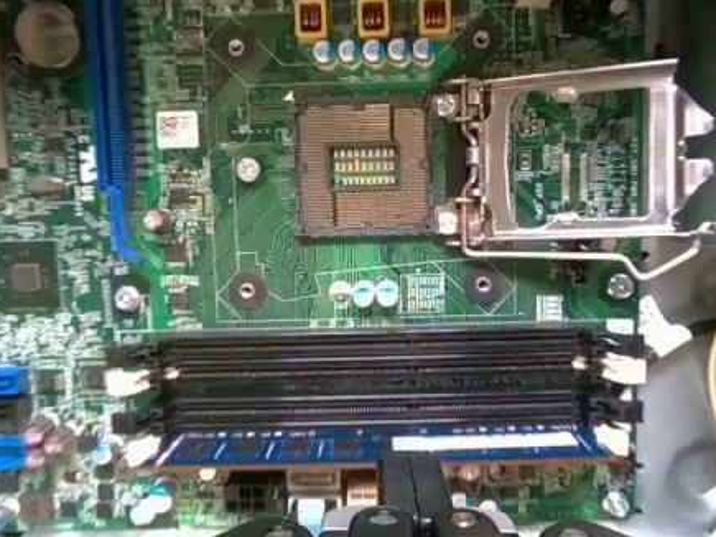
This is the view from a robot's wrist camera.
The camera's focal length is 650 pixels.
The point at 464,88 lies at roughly 196 mm from the camera.
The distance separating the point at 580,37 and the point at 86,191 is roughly 160 mm.
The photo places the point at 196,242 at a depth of 208 mm.
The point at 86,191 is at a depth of 207 mm.
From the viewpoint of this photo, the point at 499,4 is 198 mm away.
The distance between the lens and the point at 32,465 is 213 mm.
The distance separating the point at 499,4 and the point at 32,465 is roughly 210 mm.
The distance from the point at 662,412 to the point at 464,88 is 127 mm.
